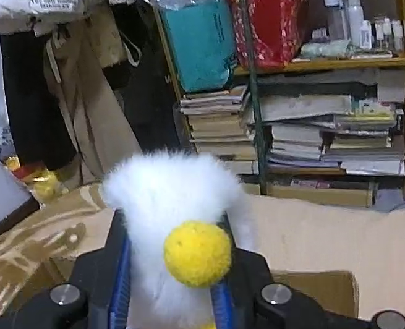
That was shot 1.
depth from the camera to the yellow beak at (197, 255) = 3.5 inches
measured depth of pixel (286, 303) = 3.2 inches
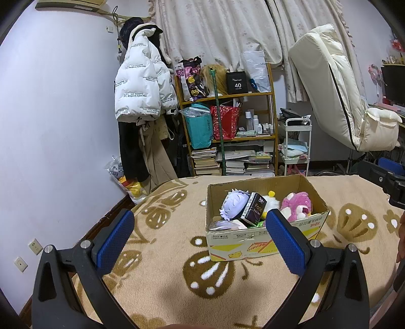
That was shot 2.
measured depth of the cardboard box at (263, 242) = 9.6 inches
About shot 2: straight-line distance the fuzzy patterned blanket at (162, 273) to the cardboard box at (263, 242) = 8.7 inches
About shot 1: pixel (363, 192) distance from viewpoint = 42.6 inches
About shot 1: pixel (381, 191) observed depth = 42.3 inches
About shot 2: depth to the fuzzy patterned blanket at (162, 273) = 10.6 inches
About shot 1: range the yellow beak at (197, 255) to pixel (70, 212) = 21.4 inches
